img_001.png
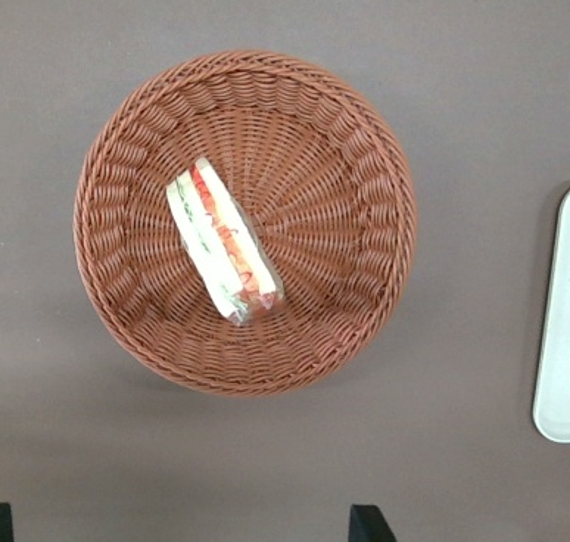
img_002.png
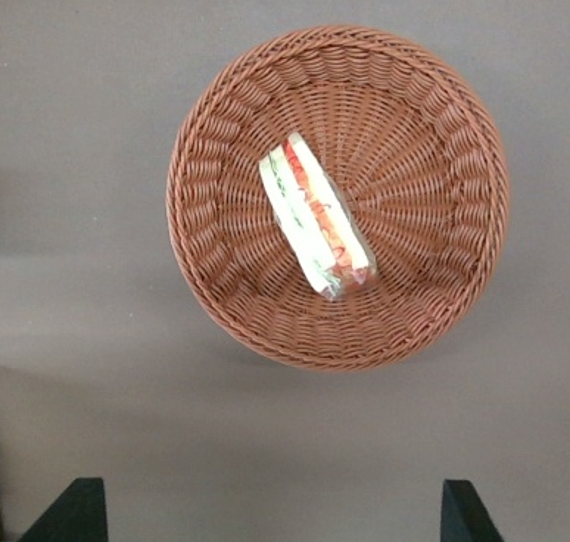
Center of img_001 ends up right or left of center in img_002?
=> right
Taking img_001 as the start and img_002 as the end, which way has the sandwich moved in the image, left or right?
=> right
